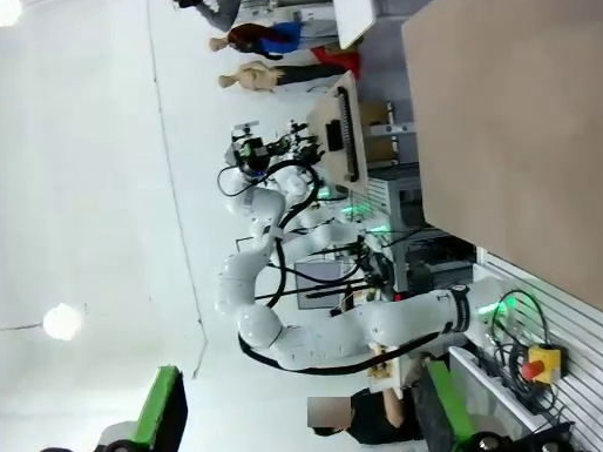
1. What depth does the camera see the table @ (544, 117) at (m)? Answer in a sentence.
The range from the camera to the table @ (544, 117) is 0.61 meters.
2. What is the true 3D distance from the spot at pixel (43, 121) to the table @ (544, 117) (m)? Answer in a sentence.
Going straight from the spot at pixel (43, 121) to the table @ (544, 117) covers 5.58 meters.
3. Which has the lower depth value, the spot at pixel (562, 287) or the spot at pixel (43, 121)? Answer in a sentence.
Of the spot at pixel (562, 287) and the spot at pixel (43, 121), the shallower in depth is the spot at pixel (562, 287).
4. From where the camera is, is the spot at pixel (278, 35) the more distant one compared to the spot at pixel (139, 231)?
no
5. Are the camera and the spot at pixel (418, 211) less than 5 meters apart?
yes
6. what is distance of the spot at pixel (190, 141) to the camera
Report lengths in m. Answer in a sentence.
Seen from the camera, the spot at pixel (190, 141) lies at a depth of 4.99 meters.
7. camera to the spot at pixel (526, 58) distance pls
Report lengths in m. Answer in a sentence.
Along the camera's viewing axis, the spot at pixel (526, 58) is 0.62 meters out.
